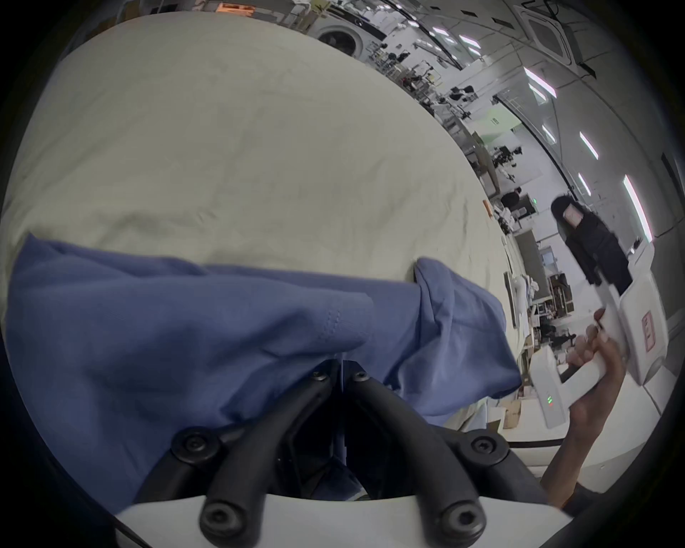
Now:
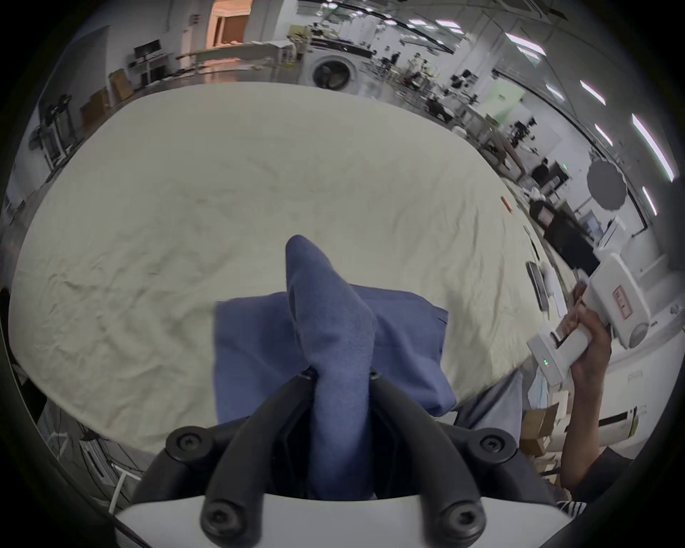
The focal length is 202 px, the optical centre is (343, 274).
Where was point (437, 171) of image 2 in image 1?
[431, 143]
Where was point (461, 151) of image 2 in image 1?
[452, 144]
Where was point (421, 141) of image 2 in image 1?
[416, 114]
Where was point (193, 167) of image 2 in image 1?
out of view
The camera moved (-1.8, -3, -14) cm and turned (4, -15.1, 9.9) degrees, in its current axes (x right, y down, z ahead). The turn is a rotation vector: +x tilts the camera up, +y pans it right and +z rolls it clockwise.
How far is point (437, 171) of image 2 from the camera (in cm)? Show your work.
Same point in image 1: (431, 143)
Lens distortion: too large to triangulate
Depth by eye ≈ 47.2 cm
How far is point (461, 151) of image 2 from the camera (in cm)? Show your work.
Same point in image 1: (452, 144)
Lens distortion: too large to triangulate
Depth by eye ≈ 69.5 cm
